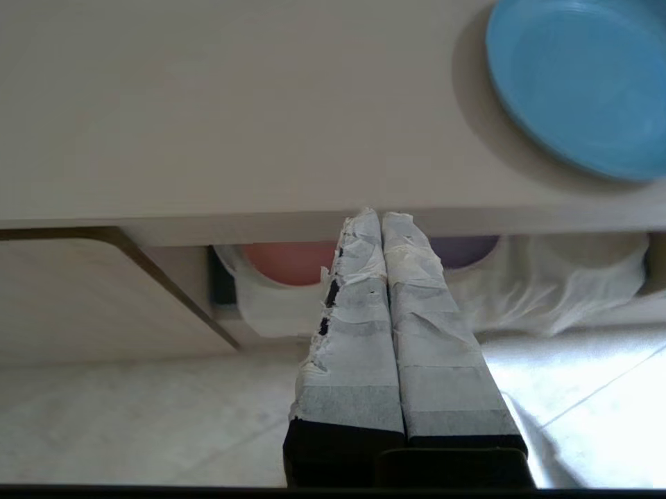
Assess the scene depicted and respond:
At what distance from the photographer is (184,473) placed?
1016mm

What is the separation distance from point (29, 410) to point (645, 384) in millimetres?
1491

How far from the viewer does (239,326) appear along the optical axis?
77.4 centimetres

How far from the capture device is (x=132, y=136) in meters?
0.30

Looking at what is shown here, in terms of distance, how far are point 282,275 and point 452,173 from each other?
421mm

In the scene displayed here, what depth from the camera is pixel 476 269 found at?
733 millimetres

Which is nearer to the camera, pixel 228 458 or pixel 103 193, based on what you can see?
pixel 103 193

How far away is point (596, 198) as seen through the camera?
0.33 m

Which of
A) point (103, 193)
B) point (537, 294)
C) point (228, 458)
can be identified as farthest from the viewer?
point (228, 458)

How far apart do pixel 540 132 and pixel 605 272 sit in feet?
1.83

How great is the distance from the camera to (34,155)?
0.29 metres

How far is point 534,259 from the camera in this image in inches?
29.48

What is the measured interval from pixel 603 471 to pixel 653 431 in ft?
0.56

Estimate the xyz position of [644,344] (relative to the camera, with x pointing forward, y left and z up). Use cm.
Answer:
(115.3, -81.8, -25.1)

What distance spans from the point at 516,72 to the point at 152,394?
1.02m

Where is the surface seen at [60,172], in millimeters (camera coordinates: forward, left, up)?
(293, 175, 50)

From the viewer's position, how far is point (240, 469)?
3.433 ft

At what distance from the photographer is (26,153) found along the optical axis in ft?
0.97

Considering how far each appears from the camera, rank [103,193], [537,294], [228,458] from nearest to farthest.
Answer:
[103,193] → [537,294] → [228,458]

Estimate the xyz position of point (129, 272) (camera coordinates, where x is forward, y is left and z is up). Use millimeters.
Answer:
(383, 172, -20)

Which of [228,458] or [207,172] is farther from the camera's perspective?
[228,458]

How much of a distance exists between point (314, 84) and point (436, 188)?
117mm
